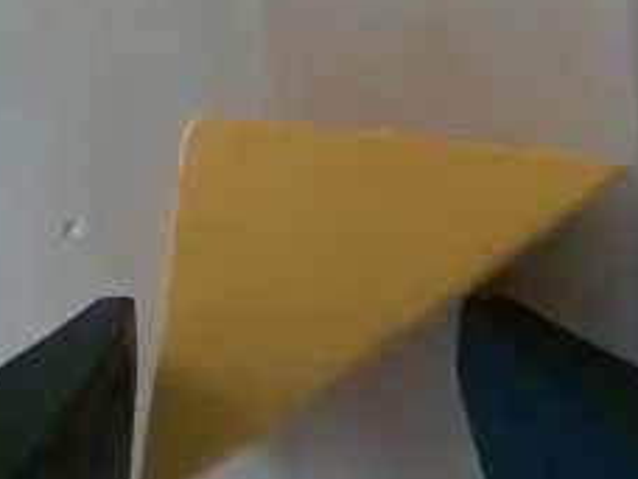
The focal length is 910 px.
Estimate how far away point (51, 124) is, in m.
0.128
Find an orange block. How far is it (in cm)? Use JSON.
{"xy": [345, 228], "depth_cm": 9.2}
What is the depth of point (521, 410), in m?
0.089
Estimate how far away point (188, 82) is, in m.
0.122
